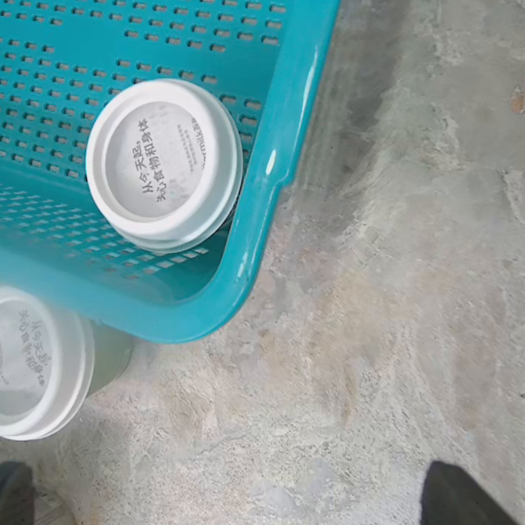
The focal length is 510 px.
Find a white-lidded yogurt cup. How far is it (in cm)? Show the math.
Location: (165, 151)
Edges: (150, 81), (180, 250)
Size in the image = sqrt((180 - 150)^2 + (250 - 81)^2) = 172 px
Real size: about 7.1 cm
Distance from the camera = focal length * real size / size in the image = 510 * 7.1 / 172 = 21.1 cm
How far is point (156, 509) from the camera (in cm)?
28.3
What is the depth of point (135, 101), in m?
0.230
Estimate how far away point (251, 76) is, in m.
0.297
